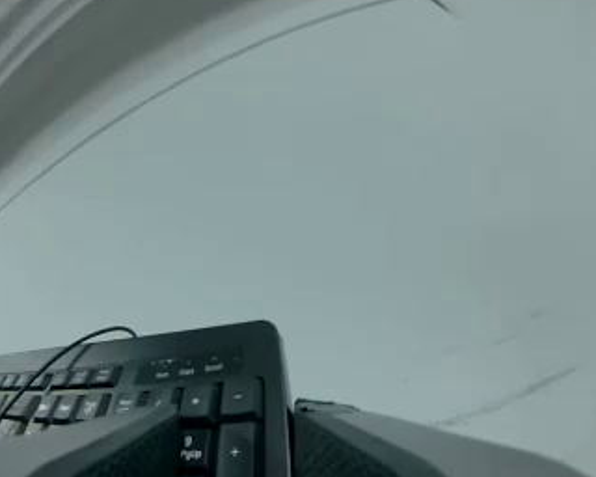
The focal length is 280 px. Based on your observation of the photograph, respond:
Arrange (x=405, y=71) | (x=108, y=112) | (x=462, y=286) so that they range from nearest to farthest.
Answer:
(x=462, y=286), (x=405, y=71), (x=108, y=112)

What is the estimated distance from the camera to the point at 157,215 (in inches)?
26.55

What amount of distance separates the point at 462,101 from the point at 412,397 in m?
0.642

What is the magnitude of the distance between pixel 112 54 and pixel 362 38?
4.536ft

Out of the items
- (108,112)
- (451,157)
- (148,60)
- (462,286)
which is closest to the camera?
(462,286)

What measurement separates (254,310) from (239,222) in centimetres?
19.9

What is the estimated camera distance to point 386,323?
0.480 metres

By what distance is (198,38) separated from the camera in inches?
40.27

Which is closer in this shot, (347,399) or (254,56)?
(347,399)

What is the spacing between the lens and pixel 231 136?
2.357 feet

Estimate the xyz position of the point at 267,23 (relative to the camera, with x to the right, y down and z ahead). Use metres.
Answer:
(-0.077, -0.796, 0.915)

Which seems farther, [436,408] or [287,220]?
[287,220]

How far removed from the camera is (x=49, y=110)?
4.039ft

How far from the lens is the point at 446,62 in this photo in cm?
67.6

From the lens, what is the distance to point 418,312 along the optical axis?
476mm

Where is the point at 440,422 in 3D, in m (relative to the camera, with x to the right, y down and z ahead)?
(0.248, 0.290, 0.401)

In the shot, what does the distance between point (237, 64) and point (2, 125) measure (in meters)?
2.319

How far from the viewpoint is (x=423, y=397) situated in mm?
421

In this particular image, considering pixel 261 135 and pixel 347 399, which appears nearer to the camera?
pixel 347 399

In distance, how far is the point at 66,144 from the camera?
0.970 metres

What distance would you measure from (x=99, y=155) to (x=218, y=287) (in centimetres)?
74.8

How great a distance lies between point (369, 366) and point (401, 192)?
1.091 feet

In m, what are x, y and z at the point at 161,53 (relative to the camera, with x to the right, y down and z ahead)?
(-0.573, -0.861, 1.060)
